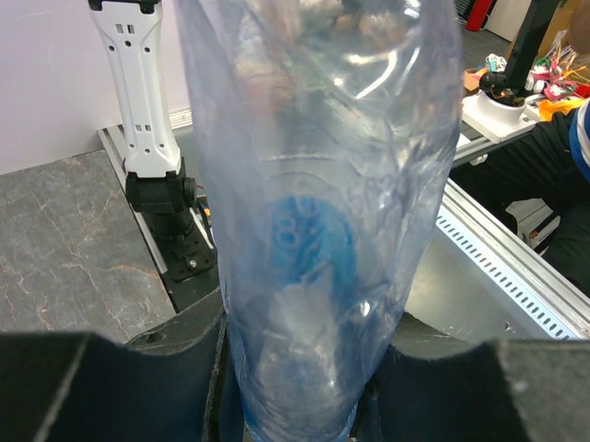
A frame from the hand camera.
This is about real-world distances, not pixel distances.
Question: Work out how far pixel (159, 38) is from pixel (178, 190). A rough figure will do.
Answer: 0.18 m

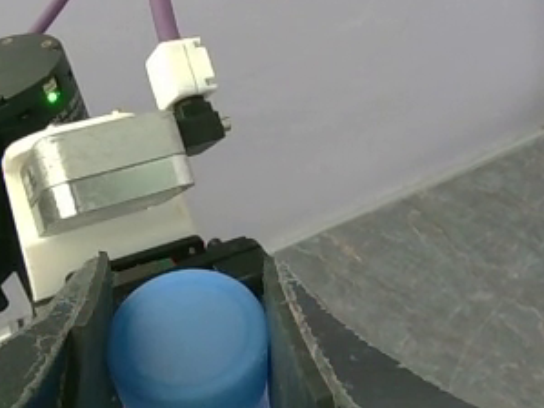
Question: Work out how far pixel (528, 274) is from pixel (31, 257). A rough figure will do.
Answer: 0.67 m

